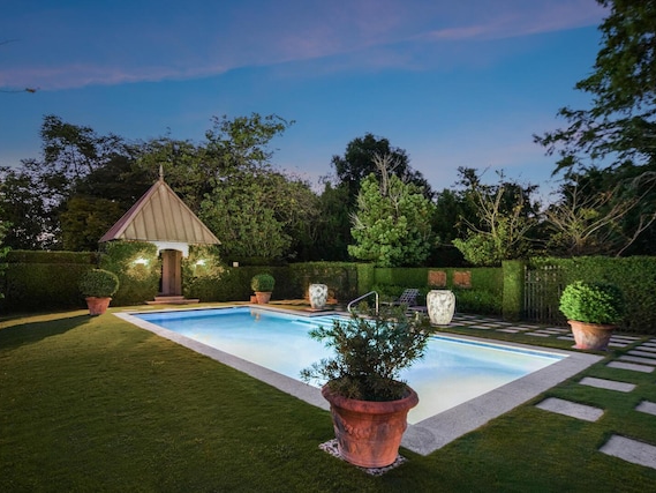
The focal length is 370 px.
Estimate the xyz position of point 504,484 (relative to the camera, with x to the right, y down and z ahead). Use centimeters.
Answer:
(121, 163, 253)

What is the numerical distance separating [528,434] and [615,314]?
4.65 metres

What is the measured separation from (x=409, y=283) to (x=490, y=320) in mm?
4182

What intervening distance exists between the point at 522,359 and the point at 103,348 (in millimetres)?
7972

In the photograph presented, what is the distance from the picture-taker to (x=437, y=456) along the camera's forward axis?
2.90 m

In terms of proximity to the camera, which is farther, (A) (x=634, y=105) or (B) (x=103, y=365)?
(A) (x=634, y=105)

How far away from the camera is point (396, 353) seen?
290 cm

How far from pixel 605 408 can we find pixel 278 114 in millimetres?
22214

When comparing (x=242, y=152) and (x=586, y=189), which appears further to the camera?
(x=242, y=152)

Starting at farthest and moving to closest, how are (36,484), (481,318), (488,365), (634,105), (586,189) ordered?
(586,189)
(634,105)
(481,318)
(488,365)
(36,484)

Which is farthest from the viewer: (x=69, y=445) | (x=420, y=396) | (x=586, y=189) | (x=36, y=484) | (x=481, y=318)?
(x=586, y=189)

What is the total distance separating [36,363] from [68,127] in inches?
1086

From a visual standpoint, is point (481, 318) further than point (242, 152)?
No

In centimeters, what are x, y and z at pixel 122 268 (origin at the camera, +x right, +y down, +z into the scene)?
(-811, 86, 1449)

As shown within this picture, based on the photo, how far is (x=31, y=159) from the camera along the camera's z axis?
26.6 metres

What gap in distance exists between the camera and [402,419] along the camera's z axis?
8.98 feet

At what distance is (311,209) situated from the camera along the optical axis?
22170mm

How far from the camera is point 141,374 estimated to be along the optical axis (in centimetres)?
520

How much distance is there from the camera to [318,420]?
359 centimetres

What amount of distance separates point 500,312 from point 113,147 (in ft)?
95.2

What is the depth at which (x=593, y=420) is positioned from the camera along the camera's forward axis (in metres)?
3.66

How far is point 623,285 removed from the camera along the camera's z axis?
30.8 ft

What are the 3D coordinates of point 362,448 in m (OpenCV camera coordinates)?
(0.25, 1.49, 2.70)
